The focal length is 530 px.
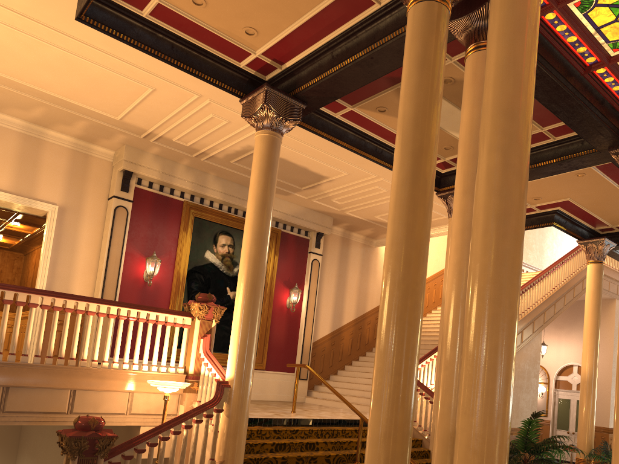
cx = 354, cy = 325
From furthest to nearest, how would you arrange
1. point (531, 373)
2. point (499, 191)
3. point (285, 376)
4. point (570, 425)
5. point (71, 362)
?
point (570, 425)
point (531, 373)
point (285, 376)
point (71, 362)
point (499, 191)

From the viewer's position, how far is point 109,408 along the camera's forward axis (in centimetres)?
686

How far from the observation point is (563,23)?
5583 millimetres

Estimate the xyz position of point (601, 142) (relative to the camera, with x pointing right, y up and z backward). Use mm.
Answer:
(3532, 2615, -7494)

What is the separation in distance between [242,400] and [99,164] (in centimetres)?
667

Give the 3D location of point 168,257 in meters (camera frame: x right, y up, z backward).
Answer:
(-3.86, 1.43, -11.05)

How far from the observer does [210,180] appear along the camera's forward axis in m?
11.3

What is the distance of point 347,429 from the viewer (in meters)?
8.90

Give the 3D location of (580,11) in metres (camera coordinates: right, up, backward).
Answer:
(2.31, 3.22, -5.38)

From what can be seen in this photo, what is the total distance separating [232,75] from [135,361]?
4.03m

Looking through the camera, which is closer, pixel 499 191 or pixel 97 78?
pixel 499 191

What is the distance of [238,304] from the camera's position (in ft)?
22.1

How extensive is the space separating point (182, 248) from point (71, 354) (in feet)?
16.6

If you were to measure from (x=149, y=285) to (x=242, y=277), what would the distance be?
4612 mm

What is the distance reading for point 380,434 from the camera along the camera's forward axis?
12.9 feet

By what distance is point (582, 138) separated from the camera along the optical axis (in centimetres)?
794

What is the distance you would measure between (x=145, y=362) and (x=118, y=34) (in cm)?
401

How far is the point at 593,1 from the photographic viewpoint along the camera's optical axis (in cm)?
523

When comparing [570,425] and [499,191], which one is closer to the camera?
[499,191]

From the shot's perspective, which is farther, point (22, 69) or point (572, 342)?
point (572, 342)

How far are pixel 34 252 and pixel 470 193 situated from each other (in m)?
12.5

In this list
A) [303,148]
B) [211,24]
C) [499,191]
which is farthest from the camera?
[303,148]

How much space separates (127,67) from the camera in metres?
7.42
